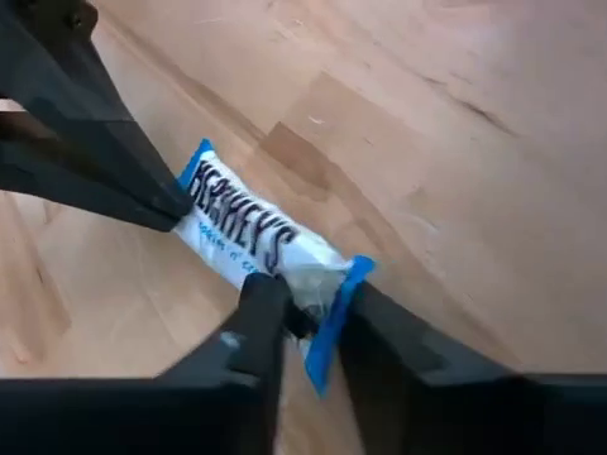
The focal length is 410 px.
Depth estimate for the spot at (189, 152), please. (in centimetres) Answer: 14.8 cm
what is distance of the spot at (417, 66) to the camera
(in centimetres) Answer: 11.7 cm
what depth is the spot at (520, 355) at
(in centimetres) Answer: 9.2 cm
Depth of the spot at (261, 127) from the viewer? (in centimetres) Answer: 13.6 cm
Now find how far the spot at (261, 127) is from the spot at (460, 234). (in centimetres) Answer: 7.2 cm
